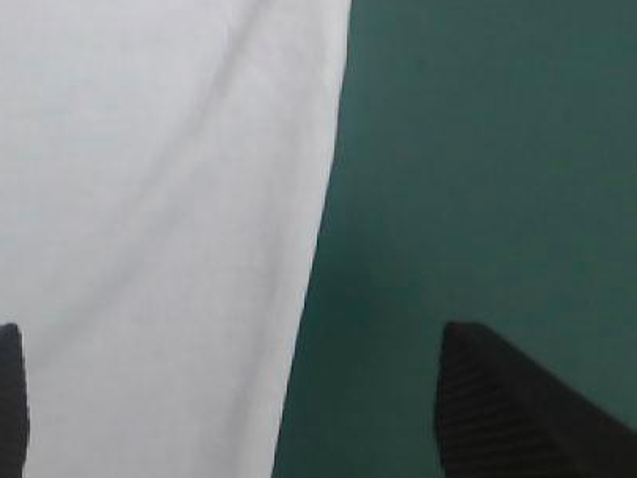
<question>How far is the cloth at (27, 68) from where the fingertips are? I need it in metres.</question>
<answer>The gap is 0.154 m.</answer>
